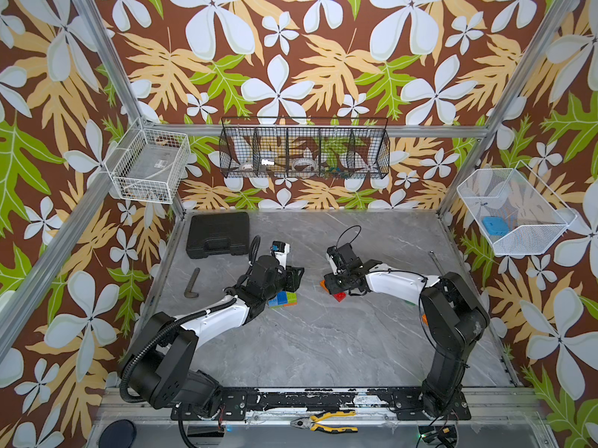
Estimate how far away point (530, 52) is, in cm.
77.0
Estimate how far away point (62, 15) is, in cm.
64.1
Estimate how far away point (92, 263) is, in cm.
72.2
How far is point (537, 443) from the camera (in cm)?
71.3
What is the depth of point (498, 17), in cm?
72.1
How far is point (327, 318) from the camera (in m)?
0.92
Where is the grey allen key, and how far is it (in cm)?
(188, 292), 97.3 cm
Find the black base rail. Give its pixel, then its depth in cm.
(379, 404), 76.9 cm
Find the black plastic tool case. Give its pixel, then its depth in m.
(206, 235), 1.055 m
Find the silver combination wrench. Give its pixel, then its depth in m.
(431, 252), 1.091 m
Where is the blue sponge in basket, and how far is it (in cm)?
(495, 226), 82.4 cm
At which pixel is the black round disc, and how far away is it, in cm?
(120, 433), 69.7 cm
